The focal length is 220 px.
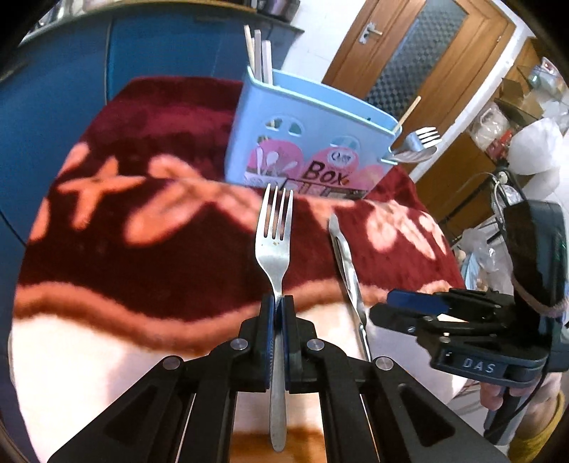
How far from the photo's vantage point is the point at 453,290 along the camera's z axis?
152mm

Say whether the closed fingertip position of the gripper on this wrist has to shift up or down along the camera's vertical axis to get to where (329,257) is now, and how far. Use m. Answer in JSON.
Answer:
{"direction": "up", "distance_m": 0.022}

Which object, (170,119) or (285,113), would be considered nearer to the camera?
(285,113)

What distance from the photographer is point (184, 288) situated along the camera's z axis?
0.141 metres

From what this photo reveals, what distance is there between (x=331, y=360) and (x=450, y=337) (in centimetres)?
8.5

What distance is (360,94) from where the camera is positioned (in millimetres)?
1118

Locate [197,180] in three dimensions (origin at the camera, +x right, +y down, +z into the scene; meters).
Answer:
(-0.078, -0.060, 0.193)

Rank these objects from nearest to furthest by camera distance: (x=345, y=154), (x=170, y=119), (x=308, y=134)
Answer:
(x=308, y=134) < (x=345, y=154) < (x=170, y=119)

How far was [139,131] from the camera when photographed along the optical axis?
206 millimetres

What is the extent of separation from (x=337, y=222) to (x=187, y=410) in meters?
0.203

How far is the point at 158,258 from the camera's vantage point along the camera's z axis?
14.4cm

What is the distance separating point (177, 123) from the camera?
0.233 metres

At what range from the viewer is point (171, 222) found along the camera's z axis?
162 millimetres

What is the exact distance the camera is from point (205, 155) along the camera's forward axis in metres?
0.233

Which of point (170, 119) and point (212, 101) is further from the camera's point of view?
point (212, 101)

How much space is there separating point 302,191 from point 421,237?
20.1cm

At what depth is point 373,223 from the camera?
0.827 feet

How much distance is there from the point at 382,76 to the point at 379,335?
1.489 meters

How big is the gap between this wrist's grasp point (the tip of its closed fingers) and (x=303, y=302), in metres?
0.042

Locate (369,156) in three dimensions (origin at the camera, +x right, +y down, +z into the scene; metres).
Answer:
(0.093, -0.090, 0.202)

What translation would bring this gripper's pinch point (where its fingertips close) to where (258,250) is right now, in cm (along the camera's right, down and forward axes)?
(-1.2, -3.1, 0.0)

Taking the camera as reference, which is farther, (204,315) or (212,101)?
(212,101)

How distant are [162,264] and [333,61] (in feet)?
4.955

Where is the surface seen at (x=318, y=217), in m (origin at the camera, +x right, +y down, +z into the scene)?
(0.040, -0.027, 0.222)

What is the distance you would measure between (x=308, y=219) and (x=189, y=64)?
0.731 metres

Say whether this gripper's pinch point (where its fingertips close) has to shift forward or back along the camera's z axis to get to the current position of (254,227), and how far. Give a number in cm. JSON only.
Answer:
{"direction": "forward", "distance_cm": 5.5}

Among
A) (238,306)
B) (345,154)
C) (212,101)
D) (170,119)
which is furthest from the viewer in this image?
(212,101)
